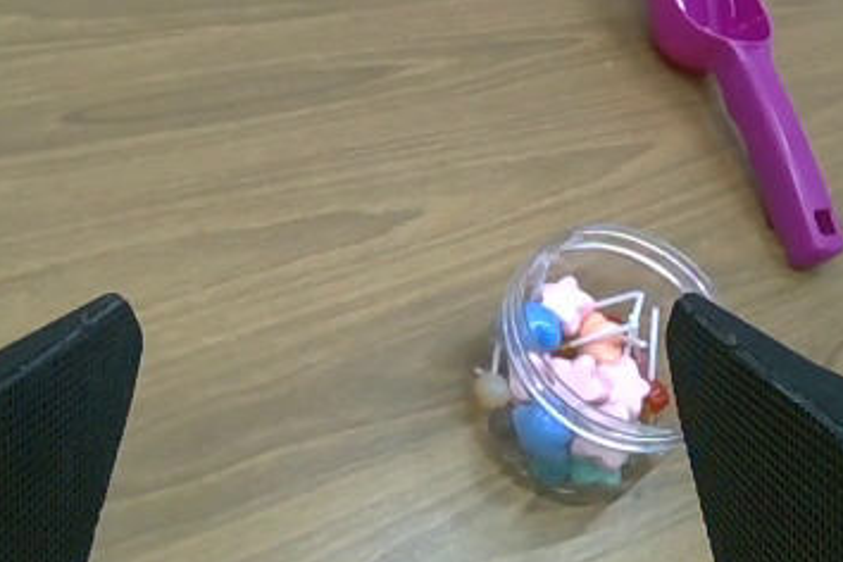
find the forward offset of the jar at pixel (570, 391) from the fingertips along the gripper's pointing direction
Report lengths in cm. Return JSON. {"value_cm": 7.4}
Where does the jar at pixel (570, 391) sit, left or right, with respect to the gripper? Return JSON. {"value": "right"}
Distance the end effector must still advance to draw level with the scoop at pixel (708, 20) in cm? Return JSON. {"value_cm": 30.7}
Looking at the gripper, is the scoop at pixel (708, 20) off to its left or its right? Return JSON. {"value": "right"}
